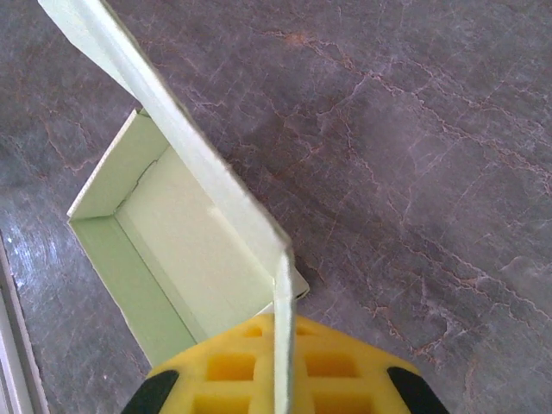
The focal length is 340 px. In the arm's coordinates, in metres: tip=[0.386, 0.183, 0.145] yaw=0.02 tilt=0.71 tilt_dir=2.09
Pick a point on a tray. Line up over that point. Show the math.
Tray: at (190, 241)
Going straight down, the gripper lands at: (357, 290)
Error right in the image ≈ -0.115 m
Error up in the image ≈ 0.031 m
Image right, in the arm's axes = (cos(yaw), sin(yaw)) = (cos(0.02), sin(0.02)) = (1.000, 0.020)
Image up, in the arm's axes = (-sin(yaw), cos(yaw)) = (-0.020, 1.000)
Move = error right * image right + error up * image up = -0.115 * (1.000, 0.020) + 0.031 * (-0.020, 1.000) = (-0.116, 0.029) m
Goal = tip + move = (0.386, 0.183) + (-0.116, 0.029) = (0.270, 0.212) m
Distance to move = sqrt((-0.116)^2 + 0.029^2) = 0.120 m
Lined up before moving (within 0.02 m)? 0.120 >= 0.02, so no
